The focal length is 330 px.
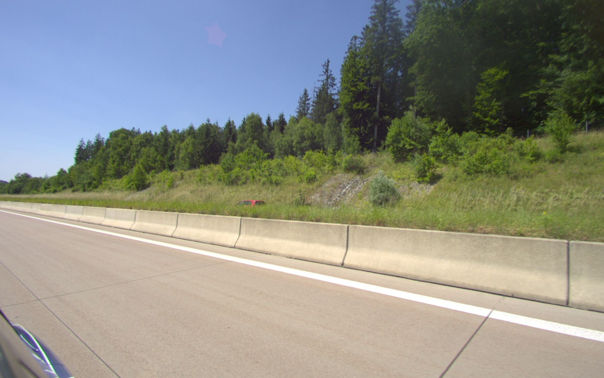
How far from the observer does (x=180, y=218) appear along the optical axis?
1105 centimetres

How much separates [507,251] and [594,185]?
2738 centimetres

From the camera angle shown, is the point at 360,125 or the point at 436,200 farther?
the point at 360,125

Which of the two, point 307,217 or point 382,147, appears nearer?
point 307,217

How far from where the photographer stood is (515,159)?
105 feet

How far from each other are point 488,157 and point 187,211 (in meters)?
30.3

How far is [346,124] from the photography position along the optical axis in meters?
62.9

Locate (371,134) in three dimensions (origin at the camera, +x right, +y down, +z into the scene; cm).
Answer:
(1283, -976, 6050)

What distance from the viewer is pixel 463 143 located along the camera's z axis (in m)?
36.6

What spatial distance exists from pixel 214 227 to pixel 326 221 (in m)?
3.94

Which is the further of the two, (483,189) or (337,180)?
(337,180)

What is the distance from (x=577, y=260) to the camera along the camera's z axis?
4.31m

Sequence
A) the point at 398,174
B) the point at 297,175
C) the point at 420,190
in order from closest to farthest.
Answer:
the point at 420,190, the point at 398,174, the point at 297,175

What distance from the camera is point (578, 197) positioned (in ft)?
77.6

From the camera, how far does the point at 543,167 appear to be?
28.9 meters

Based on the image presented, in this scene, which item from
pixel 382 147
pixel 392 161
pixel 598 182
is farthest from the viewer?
pixel 382 147

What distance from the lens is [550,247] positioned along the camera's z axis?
4.50 meters

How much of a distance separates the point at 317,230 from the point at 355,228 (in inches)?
38.9

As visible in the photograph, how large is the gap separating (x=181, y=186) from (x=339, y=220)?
223 ft

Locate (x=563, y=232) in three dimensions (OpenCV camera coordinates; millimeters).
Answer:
(3692, 598, 4630)

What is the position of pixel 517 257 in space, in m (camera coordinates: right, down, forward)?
(3.11, 0.96, 4.73)

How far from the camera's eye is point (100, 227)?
14757 millimetres

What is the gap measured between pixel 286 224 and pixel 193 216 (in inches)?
167
